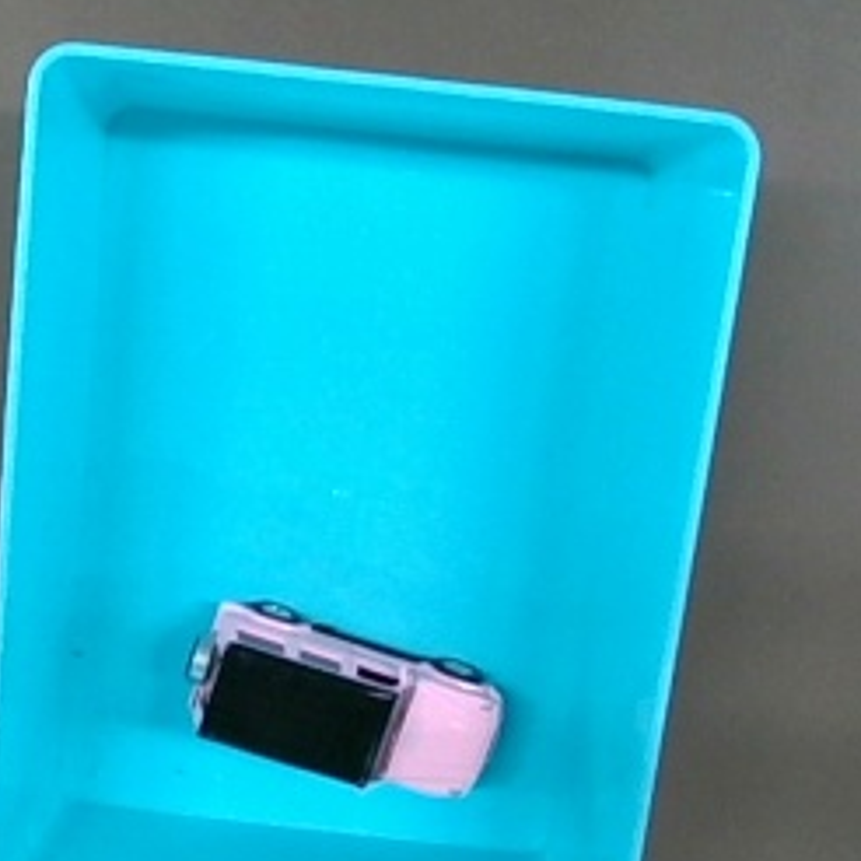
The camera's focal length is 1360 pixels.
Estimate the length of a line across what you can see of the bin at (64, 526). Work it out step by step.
Real span: about 23.9 cm
Edges: (1, 485), (693, 562)
Span in the image = sqrt((693 - 1)^2 + (562 - 485)^2) = 696 px
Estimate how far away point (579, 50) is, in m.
0.524
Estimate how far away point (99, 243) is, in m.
0.543
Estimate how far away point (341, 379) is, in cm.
55.3
